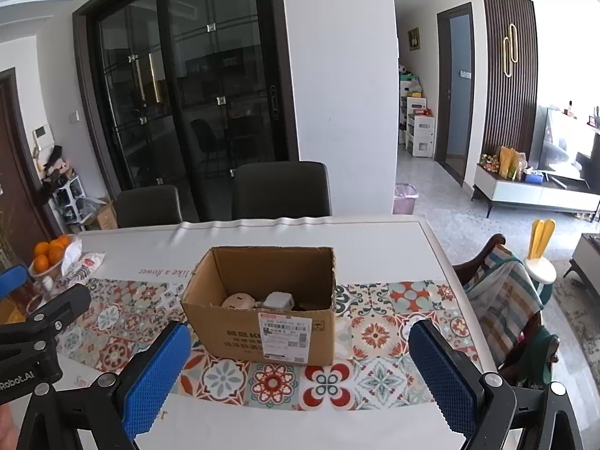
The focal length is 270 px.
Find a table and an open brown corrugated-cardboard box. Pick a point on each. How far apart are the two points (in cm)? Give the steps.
Table: at (296, 448), depth ~ 32.1 cm
Open brown corrugated-cardboard box: at (261, 326), depth ~ 38.0 cm
Difference in the image plane ~ 19.3 cm
Depth difference = 38.0 - 32.1 = 5.9 cm
Total distance = sqrt(difference in the image plane**2 + depth difference**2) = sqrt(19.3**2 + 5.9**2) = 20.2 cm
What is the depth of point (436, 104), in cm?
293.9
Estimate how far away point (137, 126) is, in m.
1.626
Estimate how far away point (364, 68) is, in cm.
121.9
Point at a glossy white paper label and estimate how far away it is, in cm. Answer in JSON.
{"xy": [285, 333], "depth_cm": 38.3}
